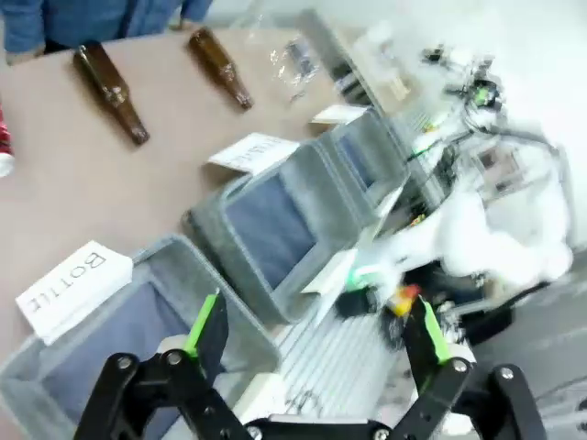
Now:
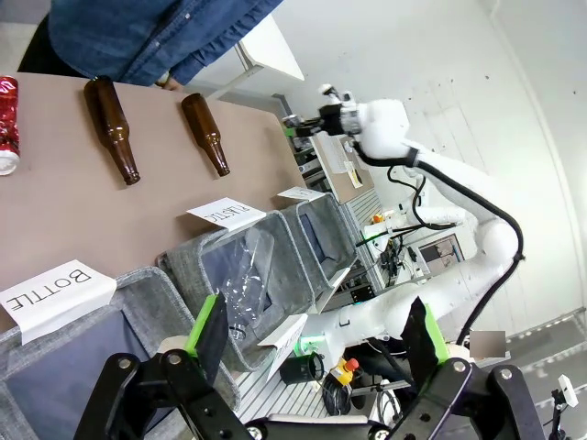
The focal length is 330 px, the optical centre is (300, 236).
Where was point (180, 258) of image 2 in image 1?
[204, 214]
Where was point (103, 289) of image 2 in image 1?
[119, 270]
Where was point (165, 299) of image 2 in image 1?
[192, 263]
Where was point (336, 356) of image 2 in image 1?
[391, 285]
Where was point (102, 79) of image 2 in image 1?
[88, 45]
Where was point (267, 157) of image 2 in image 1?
[297, 79]
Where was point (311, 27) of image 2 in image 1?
out of view
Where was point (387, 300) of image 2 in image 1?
[441, 225]
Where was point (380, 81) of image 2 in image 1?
out of view
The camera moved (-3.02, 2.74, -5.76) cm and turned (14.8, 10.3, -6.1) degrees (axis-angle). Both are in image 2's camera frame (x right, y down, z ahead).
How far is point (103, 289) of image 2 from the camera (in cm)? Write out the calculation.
In image 1: (119, 270)
Lens distortion: too large to triangulate
Estimated depth ≈ 29.3 cm
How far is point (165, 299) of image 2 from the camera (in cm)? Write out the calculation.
In image 1: (192, 263)
Lens distortion: too large to triangulate
Estimated depth ≈ 38.2 cm
